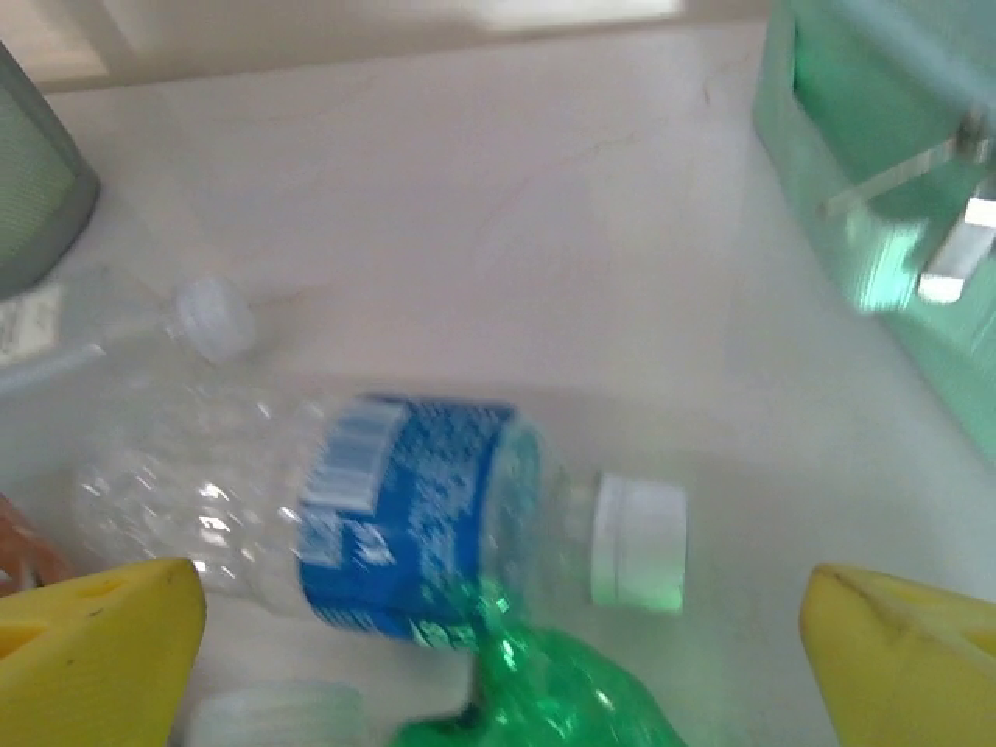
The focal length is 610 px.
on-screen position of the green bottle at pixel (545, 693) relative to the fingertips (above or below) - below
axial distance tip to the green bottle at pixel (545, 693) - 0.3 in
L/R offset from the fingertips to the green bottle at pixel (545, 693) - 0.3 in to the right
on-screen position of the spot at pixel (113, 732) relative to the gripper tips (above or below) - below
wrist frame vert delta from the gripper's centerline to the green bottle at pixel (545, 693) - 1.4 in down
